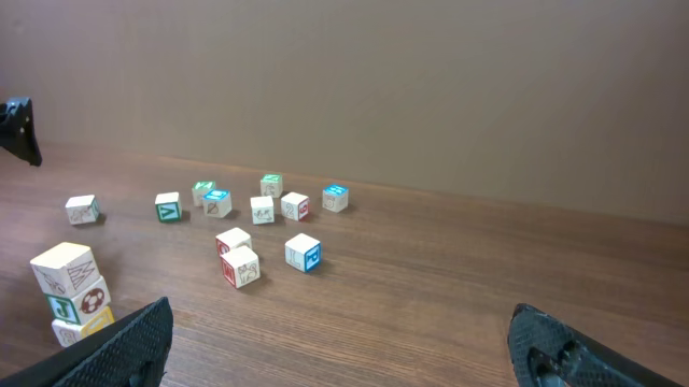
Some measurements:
Which object has less sideways clearance from the picture's right border, the blue-faced cube at pixel <303, 246> or the pale cube at pixel <66, 269>?
the blue-faced cube
From the camera's view, which side of the blue-faced cube at pixel <303, 246> faces away from the pale cube at pixel <66, 269>, left or right, so a sideways reach there won't hit the pale cube at pixel <66, 269>?
right
Suppose you list the objects from nearest to farthest relative to the camera. Is the pale cube at pixel <66, 269> listed earlier than the blue-faced cube at pixel <303, 246>?
yes
